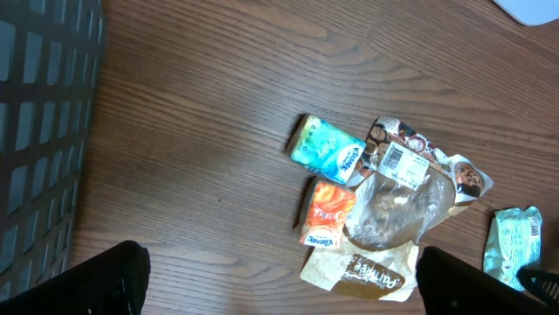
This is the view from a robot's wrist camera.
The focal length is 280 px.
(1) Depth to the dark gridded basket @ (44,131), please.
Solution: ~17.8 centimetres
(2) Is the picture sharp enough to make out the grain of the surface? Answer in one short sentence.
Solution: Yes, the image is clear enough to see the wood grain.
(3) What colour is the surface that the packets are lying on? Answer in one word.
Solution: Brown
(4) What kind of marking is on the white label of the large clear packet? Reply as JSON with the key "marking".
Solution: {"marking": "barcode"}
(5) What's the camera depth reading for the surface at (135,297)?
Solution: ~9.3 centimetres
(6) Out of the surface at (461,156) and the surface at (96,28), which is closer in?
Solution: the surface at (96,28)
